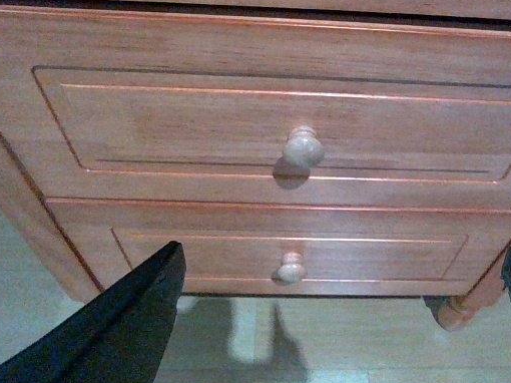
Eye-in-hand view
Measured at the fingertips, my distance to the round wooden knob seen at [304, 151] is 13.8 centimeters.
